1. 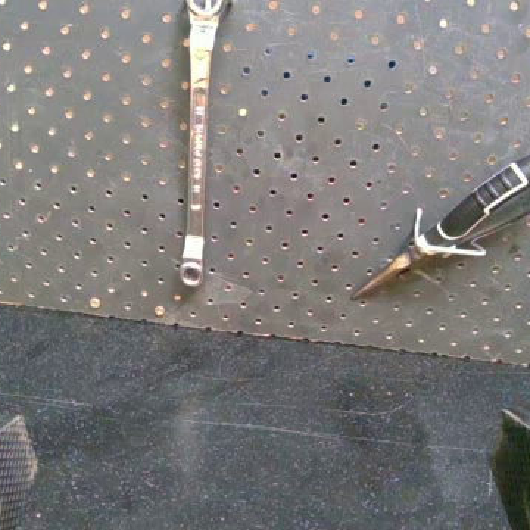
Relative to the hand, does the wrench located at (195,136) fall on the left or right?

left

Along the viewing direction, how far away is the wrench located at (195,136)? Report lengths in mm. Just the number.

313

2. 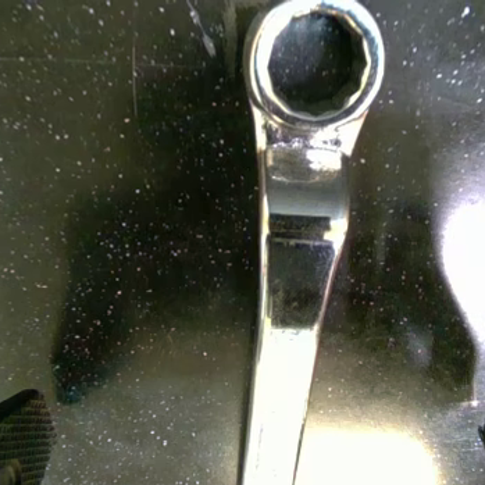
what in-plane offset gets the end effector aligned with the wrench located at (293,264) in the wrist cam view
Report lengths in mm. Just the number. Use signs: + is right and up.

7, 35

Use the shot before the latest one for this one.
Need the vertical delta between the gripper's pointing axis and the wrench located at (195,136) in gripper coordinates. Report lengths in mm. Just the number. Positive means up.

11

